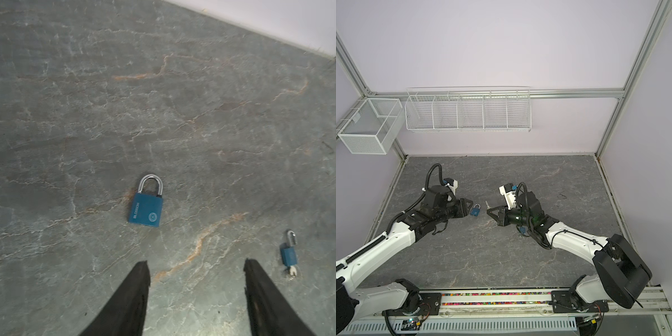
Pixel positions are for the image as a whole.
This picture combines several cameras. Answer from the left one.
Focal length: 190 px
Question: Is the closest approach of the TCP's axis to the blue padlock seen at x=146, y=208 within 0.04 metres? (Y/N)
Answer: N

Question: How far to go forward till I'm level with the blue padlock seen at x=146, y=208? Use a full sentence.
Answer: Measured along the approach axis, the fingertips are short of the blue padlock seen at x=146, y=208 by 12.7 centimetres.

